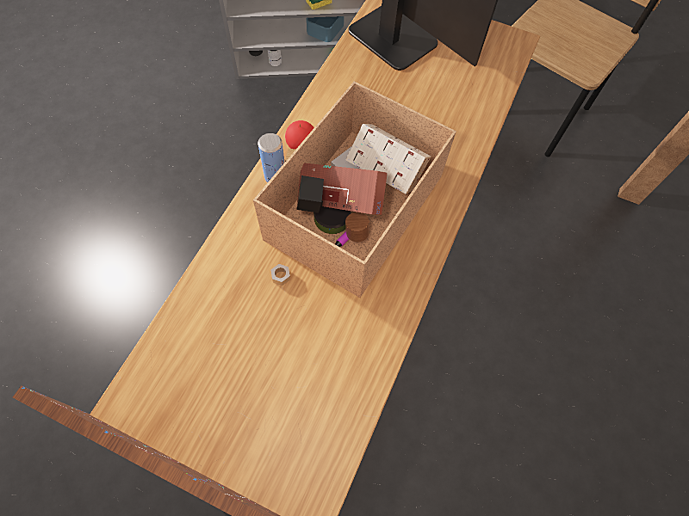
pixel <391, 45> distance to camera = 146.0cm
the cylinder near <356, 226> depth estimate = 113.4cm
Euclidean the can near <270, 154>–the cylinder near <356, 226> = 24.7cm
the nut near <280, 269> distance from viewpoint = 114.8cm
